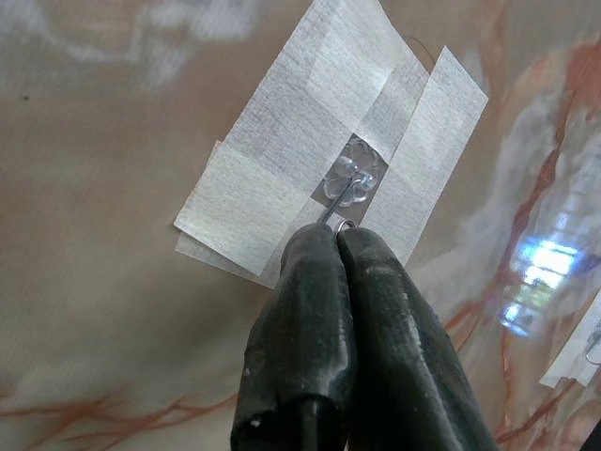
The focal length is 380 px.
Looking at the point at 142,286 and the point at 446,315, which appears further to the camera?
the point at 446,315

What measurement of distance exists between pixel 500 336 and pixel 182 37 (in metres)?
0.236

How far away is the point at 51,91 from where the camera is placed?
81mm

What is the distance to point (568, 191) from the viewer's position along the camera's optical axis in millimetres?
215

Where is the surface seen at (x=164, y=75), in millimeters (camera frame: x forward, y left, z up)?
(92, 32, 35)

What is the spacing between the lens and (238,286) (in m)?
0.122

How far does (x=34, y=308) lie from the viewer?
0.094m

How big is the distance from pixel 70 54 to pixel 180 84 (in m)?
0.024

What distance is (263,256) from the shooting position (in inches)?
4.84

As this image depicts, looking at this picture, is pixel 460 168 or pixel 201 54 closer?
pixel 201 54

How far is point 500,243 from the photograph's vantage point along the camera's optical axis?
194mm

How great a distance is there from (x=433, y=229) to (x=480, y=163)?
0.119 feet

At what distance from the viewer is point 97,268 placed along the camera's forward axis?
9.9 cm

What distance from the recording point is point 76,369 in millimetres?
105

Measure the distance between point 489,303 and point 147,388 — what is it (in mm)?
179

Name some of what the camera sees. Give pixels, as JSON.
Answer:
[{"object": "thin key ring", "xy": [341, 225]}]

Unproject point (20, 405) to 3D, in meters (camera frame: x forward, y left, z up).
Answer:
(0.101, 0.074, -0.050)

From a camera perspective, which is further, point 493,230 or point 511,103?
point 493,230
